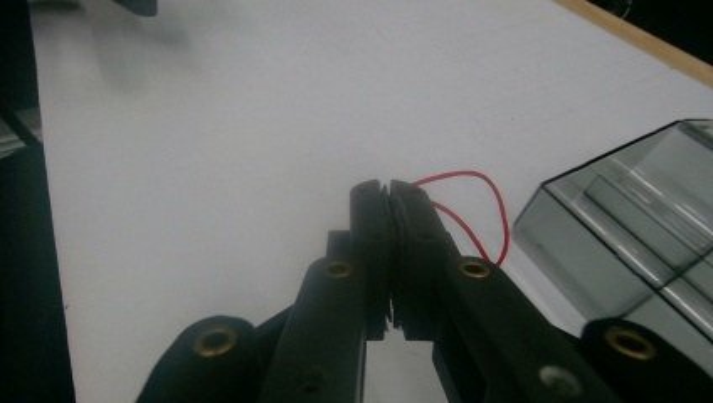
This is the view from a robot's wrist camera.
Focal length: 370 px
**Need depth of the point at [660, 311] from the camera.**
I'd estimate 14 cm.

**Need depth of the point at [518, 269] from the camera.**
I'd estimate 19 cm.

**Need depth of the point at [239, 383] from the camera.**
I'd estimate 5 cm.

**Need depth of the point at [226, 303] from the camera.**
I'd estimate 17 cm.

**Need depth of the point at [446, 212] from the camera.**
I'd estimate 21 cm.

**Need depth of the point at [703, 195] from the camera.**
I'd estimate 22 cm.

